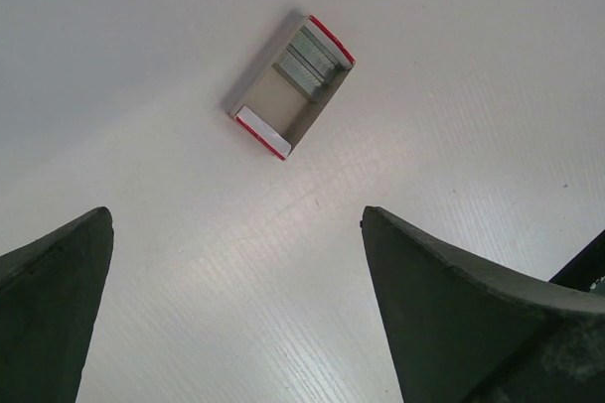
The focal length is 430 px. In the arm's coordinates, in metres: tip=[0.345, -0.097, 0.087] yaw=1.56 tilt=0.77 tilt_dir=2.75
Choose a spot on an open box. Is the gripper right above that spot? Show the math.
Open box: pixel (293, 85)
Going straight down, the gripper lands at: (187, 176)
Error right in the picture ≈ 0.060 m
Error up in the picture ≈ 0.046 m
Picture right, in the arm's axes = (cos(yaw), sin(yaw)) = (cos(1.56), sin(1.56)) = (0.011, 1.000)
Picture up, in the arm's axes = (-sin(yaw), cos(yaw)) = (-1.000, 0.011)
Move = error right · picture right + error up · picture up = 0.060 · (0.011, 1.000) + 0.046 · (-1.000, 0.011) = (-0.045, 0.061) m
Goal = tip + move = (0.345, -0.097) + (-0.045, 0.061) = (0.300, -0.036) m
Length of the move = √((-0.045)² + 0.061²) = 0.076 m
Lined up (within 0.02 m)? 0.076 ≥ 0.02, so no
